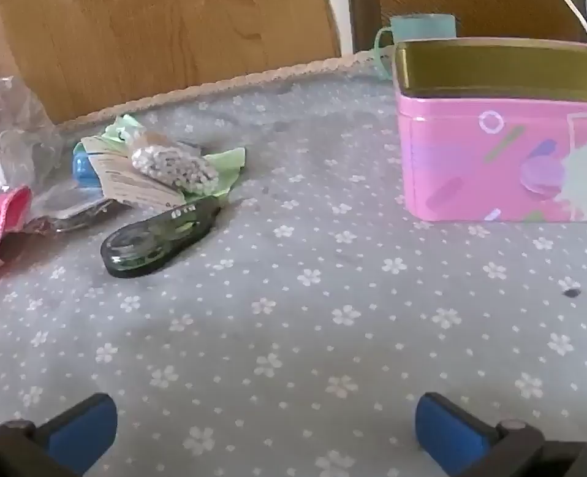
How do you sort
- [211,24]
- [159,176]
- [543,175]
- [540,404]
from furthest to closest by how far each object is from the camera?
[211,24] > [159,176] > [543,175] > [540,404]

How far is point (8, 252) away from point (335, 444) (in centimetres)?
32.1

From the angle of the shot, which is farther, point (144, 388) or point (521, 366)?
point (144, 388)

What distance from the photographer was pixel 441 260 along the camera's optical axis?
0.221 meters

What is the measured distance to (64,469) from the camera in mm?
64

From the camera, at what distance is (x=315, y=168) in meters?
0.354

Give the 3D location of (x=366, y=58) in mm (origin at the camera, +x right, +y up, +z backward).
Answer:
(95, 232, -550)

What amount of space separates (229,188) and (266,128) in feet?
0.575

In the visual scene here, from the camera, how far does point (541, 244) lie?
21.7cm

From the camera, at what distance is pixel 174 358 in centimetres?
19.1

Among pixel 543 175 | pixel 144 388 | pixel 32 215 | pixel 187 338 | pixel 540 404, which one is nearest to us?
pixel 540 404

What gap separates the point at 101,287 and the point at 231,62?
0.400m

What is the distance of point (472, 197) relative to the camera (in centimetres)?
24.0

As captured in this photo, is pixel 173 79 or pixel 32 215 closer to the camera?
pixel 32 215

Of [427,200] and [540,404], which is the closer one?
[540,404]

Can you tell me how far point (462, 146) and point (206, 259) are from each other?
0.512 feet

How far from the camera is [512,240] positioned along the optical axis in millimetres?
224

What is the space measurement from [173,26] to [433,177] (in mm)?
431

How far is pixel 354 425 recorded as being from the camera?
14.8cm

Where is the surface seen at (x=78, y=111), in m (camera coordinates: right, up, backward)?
(-0.288, 0.180, -0.558)

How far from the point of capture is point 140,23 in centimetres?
51.2

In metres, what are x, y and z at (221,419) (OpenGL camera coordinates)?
(-0.026, -0.067, -0.158)

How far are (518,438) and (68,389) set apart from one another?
182 mm
